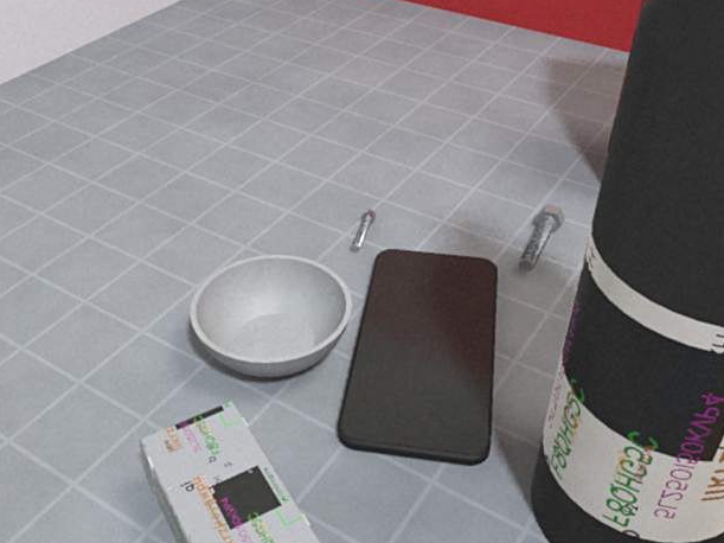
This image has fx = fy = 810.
[request] Give me the range from the camera to the phone at x=424, y=359. Answer in metres.
[reply] 0.447
[request] Estimate the distance that separates the surface at x=173, y=517 and the bowl at x=271, y=314. Answer in metres.
[reply] 0.161
[request] How far away does the bowl at x=271, y=314 sit from the point where this was shot? Answer in metres.
[reply] 0.480
[request] How much distance lies between the bolt at x=363, y=229 and the phone at x=424, y=359, point to point? Answer in metres.
[reply] 0.126
[request] Quick one: depth of the bolt at x=363, y=229? Answer in metres.
[reply] 0.541
[request] How far away from the viewer does the surface at x=311, y=75 sit? Answer in metres.
[reply] 0.735
[request] Give the depth of the surface at x=558, y=438 relative to the camera. Answer in metres.
[reply] 0.338
[request] Can you measure the surface at x=410, y=397 to the surface at x=311, y=75? Answer in metres.
[reply] 0.401
